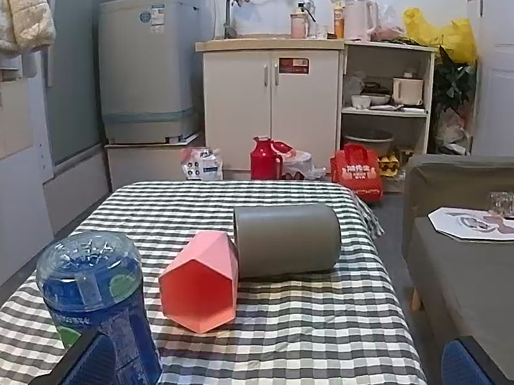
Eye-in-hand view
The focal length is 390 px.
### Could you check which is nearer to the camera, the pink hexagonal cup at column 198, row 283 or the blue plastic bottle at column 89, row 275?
Closer: the blue plastic bottle

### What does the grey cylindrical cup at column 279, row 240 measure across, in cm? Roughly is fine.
It measures about 7 centimeters.

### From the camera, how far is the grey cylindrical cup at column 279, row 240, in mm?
Somewhere near 374 millimeters.

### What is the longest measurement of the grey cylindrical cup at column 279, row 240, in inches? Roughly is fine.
About 4 inches.

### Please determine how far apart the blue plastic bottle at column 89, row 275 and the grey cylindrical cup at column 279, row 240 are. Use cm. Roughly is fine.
20 centimeters or so.

